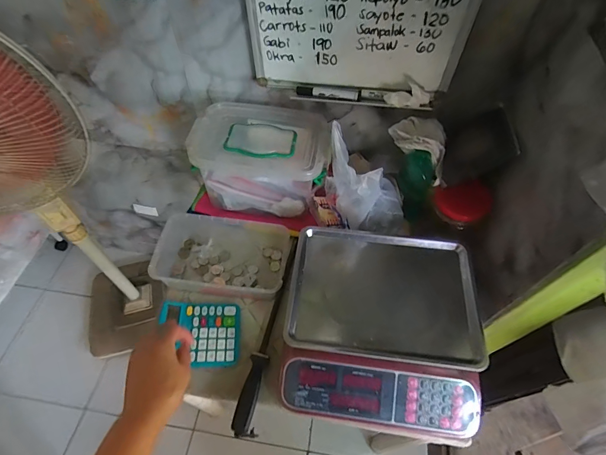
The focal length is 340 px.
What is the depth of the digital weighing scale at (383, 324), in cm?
62.2
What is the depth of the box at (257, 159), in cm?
78.2
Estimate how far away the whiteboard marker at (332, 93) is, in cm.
73.2
